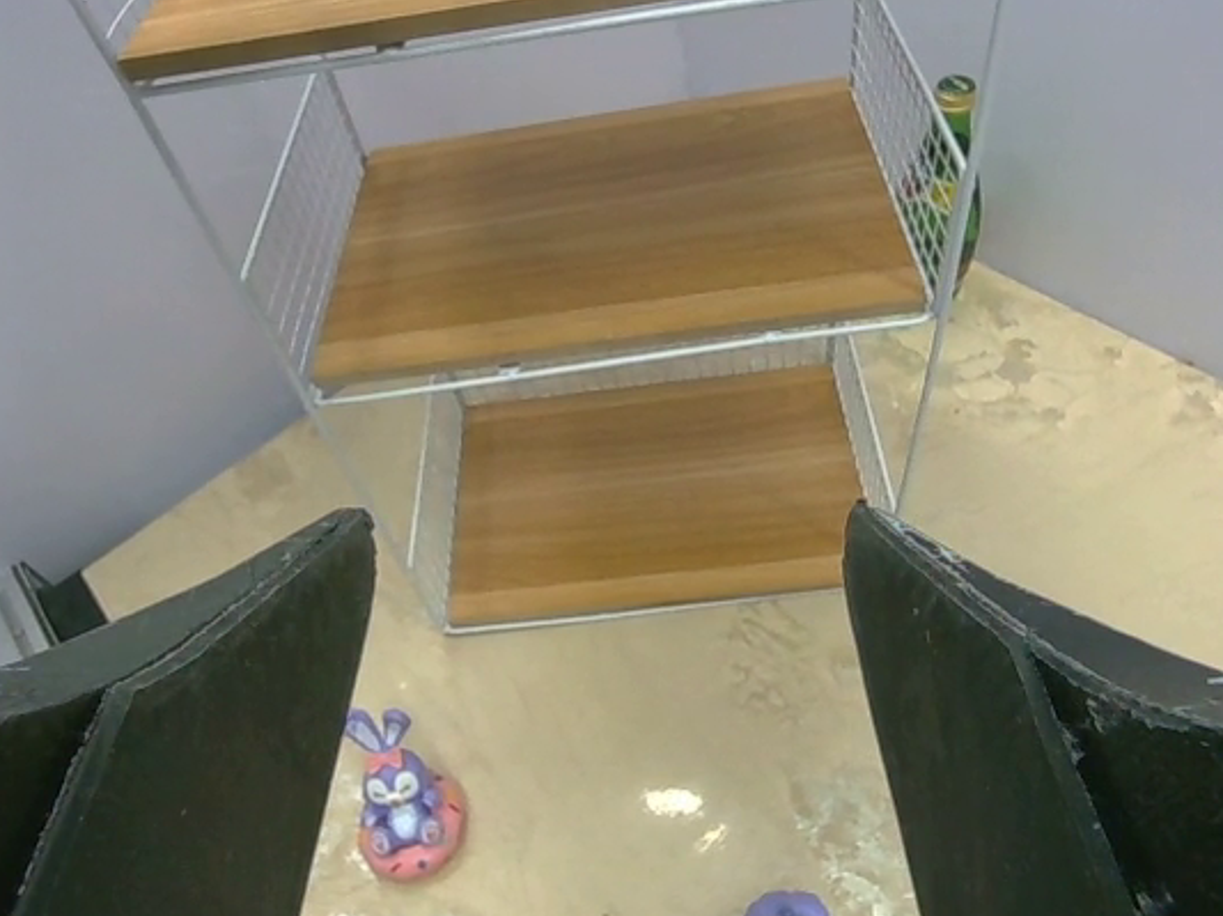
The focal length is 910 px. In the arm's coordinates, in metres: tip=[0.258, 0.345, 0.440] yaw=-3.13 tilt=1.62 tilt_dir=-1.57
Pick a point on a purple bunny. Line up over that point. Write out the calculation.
Purple bunny: at (402, 795)
Going straight down, the gripper lands: below the image
Offset right in the image ~ -0.175 m
Offset up in the image ~ 0.099 m
Image right, in the arm's axes = (cos(yaw), sin(yaw)) = (cos(-3.13), sin(-3.13)) = (-1.000, -0.012)
Image up, in the arm's axes = (-sin(yaw), cos(yaw)) = (0.012, -1.000)
Move = offset right * image right + offset up * image up = -0.175 * (-1.000, -0.012) + 0.099 * (0.012, -1.000) = (0.176, -0.097) m
New position = tip + move = (0.258, 0.345) + (0.176, -0.097) = (0.434, 0.248) m
Length of the move = sqrt(0.176**2 + (-0.097)**2) = 0.201 m
Lined up already (within 0.02 m)? 0.201 >= 0.02, so no
